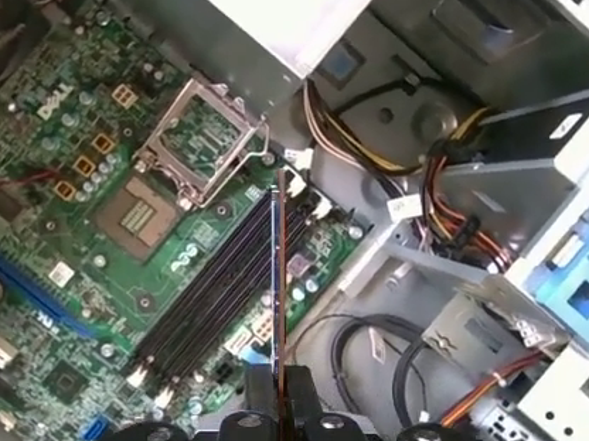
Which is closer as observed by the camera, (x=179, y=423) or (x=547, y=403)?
(x=547, y=403)

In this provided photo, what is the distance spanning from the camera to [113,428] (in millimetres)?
343

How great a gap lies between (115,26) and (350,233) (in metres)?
0.193

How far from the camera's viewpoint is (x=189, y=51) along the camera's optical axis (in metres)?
0.315

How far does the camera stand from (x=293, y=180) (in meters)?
0.338

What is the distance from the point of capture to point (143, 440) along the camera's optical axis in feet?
0.341

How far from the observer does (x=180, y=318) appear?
0.340 meters

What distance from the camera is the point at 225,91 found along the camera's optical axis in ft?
1.038

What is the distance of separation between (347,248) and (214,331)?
0.099m

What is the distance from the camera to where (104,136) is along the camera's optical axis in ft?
1.068

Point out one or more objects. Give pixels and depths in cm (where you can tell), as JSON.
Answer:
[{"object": "CPU socket", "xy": [197, 140], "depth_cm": 34.2}, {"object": "ram", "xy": [276, 283]}]

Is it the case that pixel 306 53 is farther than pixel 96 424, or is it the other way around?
pixel 96 424

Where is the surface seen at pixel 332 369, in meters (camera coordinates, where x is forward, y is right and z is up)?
(0.374, 0.024, -0.099)

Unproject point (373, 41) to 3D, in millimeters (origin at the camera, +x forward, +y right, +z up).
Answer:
(365, 49, 114)

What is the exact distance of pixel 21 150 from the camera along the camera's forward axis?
0.327 meters

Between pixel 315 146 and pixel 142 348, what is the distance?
165 mm

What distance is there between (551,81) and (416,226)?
4.74 inches

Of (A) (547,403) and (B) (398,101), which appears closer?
(A) (547,403)
